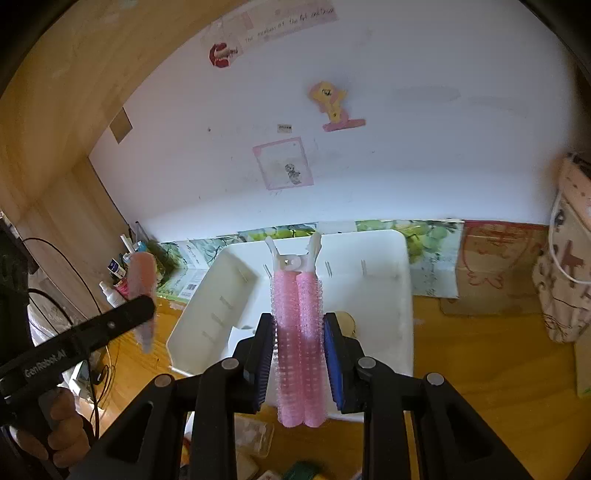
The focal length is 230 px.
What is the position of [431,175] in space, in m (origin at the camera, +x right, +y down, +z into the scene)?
(0.159, -0.103, 0.228)

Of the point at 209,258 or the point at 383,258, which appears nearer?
the point at 383,258

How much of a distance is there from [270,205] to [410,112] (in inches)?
9.43

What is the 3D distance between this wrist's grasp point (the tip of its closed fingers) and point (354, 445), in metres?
0.19

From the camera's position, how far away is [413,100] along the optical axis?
174mm

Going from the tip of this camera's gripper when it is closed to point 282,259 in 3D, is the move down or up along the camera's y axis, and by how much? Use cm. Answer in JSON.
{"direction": "up", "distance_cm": 3.8}

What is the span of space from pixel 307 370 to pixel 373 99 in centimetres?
25.5

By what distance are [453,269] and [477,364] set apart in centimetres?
15.9

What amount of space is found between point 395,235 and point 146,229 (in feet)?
1.96

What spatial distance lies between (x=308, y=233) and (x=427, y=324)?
226 millimetres

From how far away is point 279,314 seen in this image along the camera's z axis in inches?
4.41

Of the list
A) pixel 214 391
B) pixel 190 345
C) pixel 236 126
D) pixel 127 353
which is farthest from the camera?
pixel 127 353

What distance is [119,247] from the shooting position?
51.3 centimetres

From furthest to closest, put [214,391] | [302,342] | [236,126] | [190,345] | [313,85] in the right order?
[190,345]
[236,126]
[313,85]
[302,342]
[214,391]

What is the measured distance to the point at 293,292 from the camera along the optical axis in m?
0.11

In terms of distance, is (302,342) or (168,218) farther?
(168,218)

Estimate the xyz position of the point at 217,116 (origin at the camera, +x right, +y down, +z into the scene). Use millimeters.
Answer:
(-113, -200, 256)

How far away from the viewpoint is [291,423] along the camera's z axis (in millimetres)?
99

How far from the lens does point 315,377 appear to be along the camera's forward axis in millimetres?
104

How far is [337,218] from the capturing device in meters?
0.32

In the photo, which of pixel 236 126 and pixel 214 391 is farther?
pixel 236 126

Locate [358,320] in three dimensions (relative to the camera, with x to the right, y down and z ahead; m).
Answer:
(0.085, 0.084, 0.312)

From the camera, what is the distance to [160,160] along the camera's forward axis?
1.108 ft

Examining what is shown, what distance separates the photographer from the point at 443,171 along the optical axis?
8.55 inches

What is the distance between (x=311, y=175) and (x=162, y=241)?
45.6cm

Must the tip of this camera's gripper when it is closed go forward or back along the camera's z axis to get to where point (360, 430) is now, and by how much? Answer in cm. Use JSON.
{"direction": "forward", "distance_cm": 7.3}

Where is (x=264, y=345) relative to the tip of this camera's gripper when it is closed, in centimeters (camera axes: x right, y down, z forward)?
(-1.6, -0.1, -3.7)
